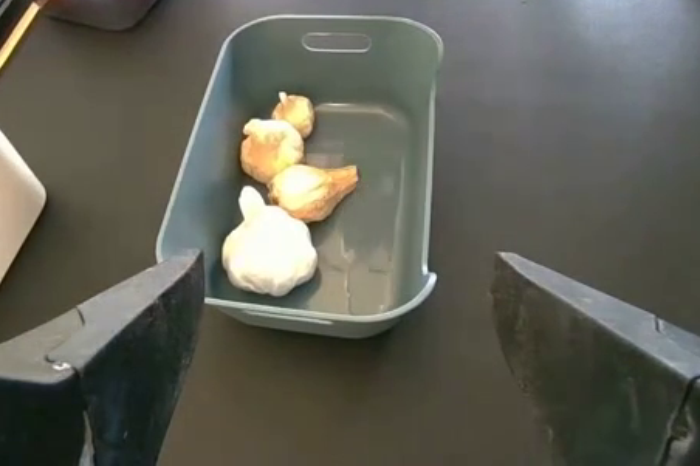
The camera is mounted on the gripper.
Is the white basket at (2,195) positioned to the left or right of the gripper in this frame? Left.
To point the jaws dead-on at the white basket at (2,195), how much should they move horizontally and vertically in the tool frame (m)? Left: 0.213 m; down: 0.062 m.
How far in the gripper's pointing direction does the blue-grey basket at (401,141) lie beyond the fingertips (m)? Around 0.264 m.
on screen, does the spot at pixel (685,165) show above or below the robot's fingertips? Above.
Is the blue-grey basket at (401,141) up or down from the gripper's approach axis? Down.
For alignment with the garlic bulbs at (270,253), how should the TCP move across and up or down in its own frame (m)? Left: 0.028 m; down: 0.081 m.
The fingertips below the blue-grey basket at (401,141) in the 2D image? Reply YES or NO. YES.
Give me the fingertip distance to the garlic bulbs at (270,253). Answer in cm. Around 19.3 cm.
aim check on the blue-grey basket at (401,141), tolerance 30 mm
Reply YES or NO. NO.
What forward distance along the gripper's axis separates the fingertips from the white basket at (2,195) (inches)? Around 8.7 in.
